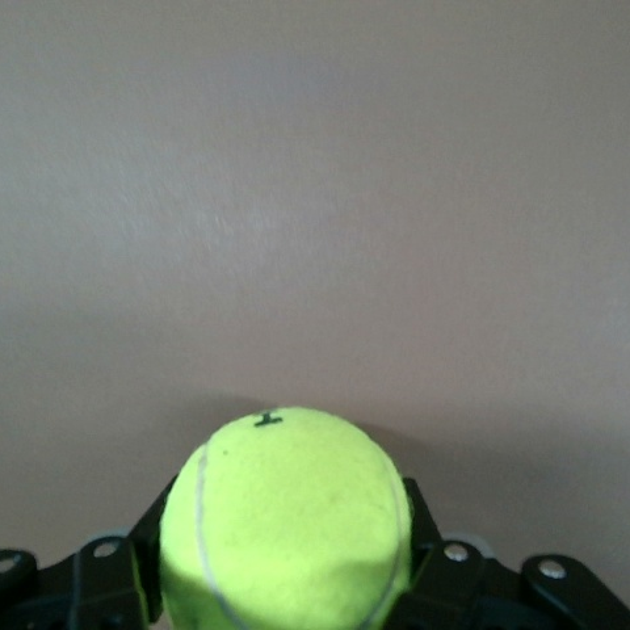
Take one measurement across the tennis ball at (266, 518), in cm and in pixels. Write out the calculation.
True span ≈ 5.9 cm
Edges: (163, 518), (410, 518)
Span in pixels = 410 − 163 = 247 px
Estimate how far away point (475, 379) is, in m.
0.17
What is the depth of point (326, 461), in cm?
12.1
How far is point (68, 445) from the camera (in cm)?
17.9
